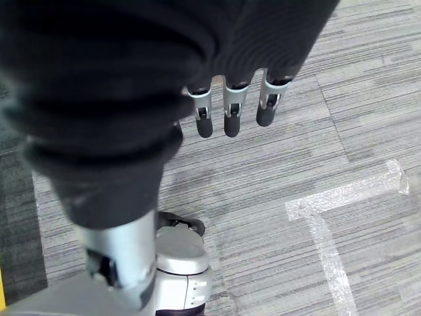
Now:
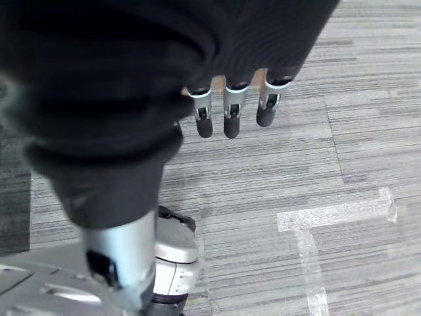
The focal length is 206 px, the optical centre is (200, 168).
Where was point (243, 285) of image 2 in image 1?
[260, 279]
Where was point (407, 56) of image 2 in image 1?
[396, 21]
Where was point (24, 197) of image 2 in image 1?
[33, 224]
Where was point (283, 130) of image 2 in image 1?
[279, 116]
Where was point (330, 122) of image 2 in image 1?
[326, 101]
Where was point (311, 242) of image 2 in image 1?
[324, 227]
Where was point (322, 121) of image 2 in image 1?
[318, 101]
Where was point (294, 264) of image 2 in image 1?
[309, 251]
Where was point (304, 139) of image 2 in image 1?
[301, 122]
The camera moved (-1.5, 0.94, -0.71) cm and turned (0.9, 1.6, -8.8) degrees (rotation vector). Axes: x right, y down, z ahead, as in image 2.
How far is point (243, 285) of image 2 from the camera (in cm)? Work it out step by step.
Same point in image 1: (260, 279)
Lens distortion: small
Without the rotation = (260, 279) rotated by (-0.9, -1.6, 8.8) degrees = (236, 290)
Shift in x = 236 - 243 = -7 px, too small to triangulate
Depth ~ 52.4 cm
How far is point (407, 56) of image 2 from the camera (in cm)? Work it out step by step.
Same point in image 1: (396, 21)
Lens distortion: too large to triangulate
Depth ~ 62.5 cm
